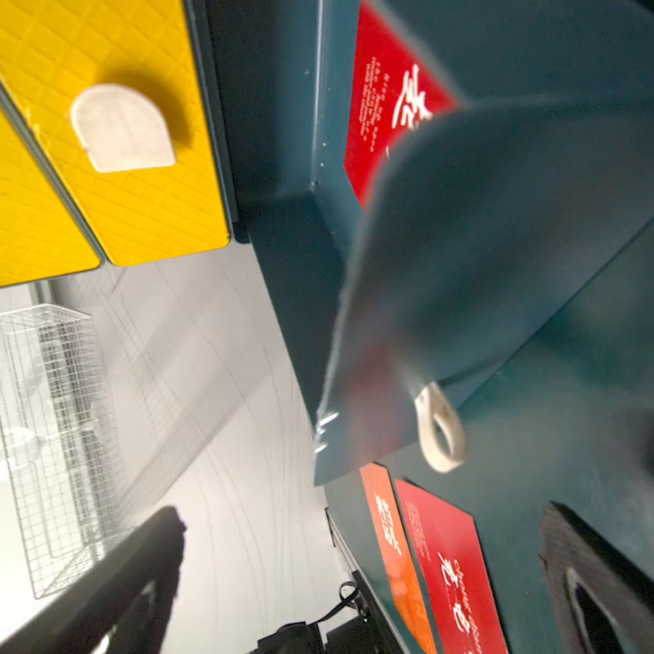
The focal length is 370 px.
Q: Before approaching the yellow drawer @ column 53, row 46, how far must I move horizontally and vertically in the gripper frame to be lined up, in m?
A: It's 0.113 m to the left and 0.113 m up.
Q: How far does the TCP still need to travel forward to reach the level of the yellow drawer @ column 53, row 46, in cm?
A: Roughly 10.2 cm ahead of the tips.
